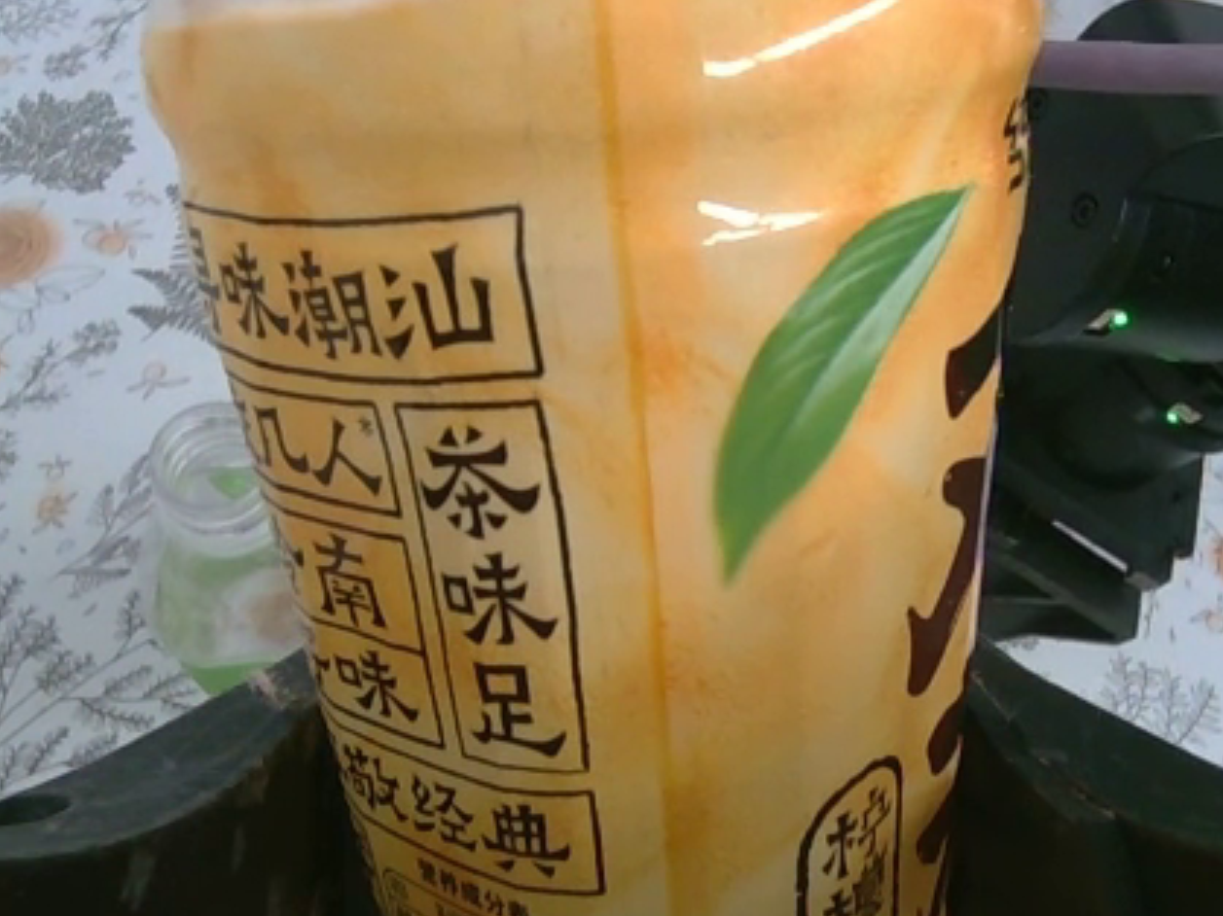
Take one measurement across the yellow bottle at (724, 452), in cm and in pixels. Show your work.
True size ~ 5.4 cm
Opposite edges: (252, 452), (990, 452)
Size in pixels = 990 - 252 = 738 px
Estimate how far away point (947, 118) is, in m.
0.071
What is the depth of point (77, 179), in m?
0.484
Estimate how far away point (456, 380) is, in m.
0.070
